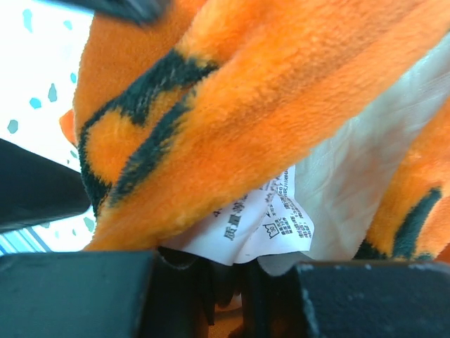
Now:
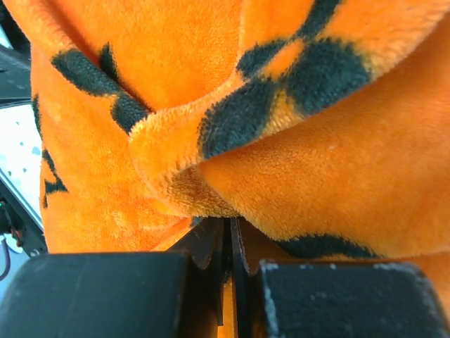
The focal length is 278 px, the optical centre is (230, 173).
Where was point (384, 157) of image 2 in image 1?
out of view
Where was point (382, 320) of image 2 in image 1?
on the gripper
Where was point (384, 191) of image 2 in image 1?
out of view
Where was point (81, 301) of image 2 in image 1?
on the gripper
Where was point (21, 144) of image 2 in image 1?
out of view
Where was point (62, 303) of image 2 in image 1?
on the gripper
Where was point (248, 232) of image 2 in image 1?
on the gripper
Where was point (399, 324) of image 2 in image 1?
on the gripper
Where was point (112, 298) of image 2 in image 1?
on the gripper
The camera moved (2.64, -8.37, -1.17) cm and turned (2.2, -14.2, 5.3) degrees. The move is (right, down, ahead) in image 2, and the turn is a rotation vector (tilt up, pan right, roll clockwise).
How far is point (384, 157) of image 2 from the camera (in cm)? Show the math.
Same point in image 1: out of view, so can't triangulate
Estimated depth ≈ 8.3 cm
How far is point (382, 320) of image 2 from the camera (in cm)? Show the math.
Same point in image 1: it moves with the camera, so can't triangulate
Estimated depth ≈ 2.9 cm
